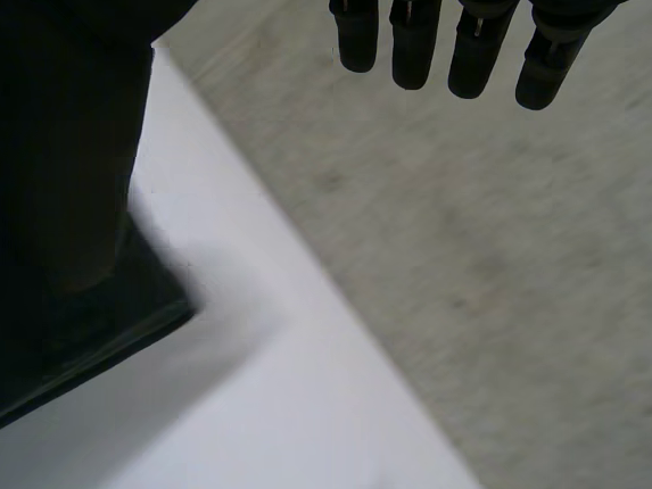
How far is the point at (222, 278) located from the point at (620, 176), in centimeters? ~41.3 centimeters
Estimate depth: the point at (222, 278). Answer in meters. ~0.317 meters
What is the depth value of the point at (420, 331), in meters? ~0.524 meters
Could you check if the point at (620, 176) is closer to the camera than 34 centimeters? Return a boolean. false
